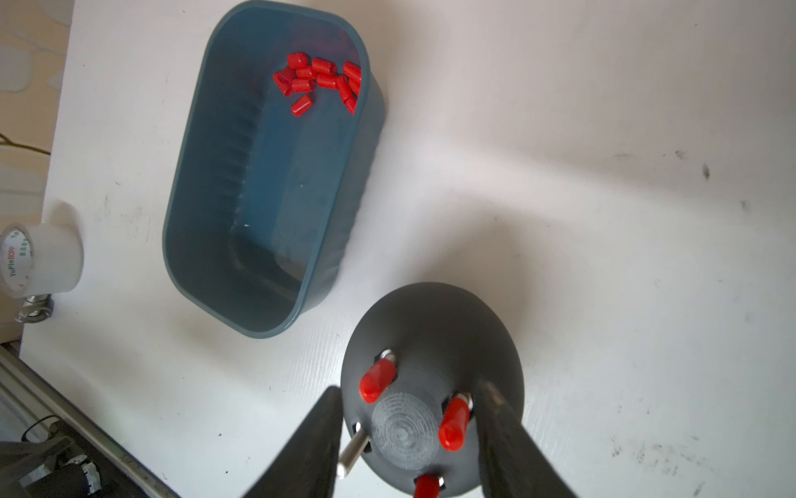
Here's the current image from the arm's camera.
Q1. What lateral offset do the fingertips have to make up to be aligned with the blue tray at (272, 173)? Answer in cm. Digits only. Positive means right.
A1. -14.9

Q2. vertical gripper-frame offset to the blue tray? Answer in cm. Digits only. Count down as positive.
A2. -1.6

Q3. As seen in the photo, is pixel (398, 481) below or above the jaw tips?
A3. below

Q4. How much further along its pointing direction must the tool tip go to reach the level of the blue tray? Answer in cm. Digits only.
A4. 24.3

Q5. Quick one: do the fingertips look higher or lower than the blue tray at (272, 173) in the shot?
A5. lower

